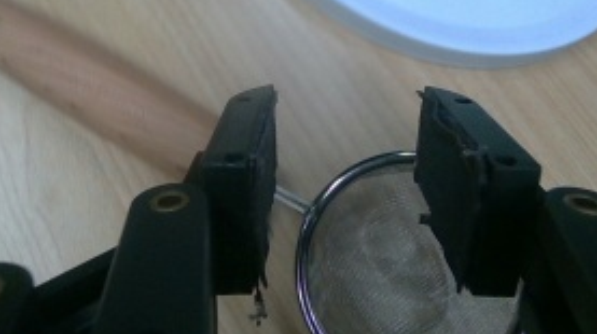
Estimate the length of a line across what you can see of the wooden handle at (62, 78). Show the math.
Physical size ~ 2.5 cm
Endpoints: (49, 101), (85, 40)
Size in pixels = sqrt((85 - 49)**2 + (101 - 40)**2) = 71 px
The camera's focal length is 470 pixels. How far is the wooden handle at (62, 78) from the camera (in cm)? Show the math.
Depth = focal length * physical size / size in pixels = 470 * 2.5 / 71 = 16.5 cm
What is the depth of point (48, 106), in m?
0.15
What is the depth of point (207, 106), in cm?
16.6
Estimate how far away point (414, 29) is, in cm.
18.1
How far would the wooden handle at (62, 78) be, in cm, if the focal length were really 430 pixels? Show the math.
Depth = focal length * physical size / size in pixels = 430 * 2.5 / 71 = 15.1 cm
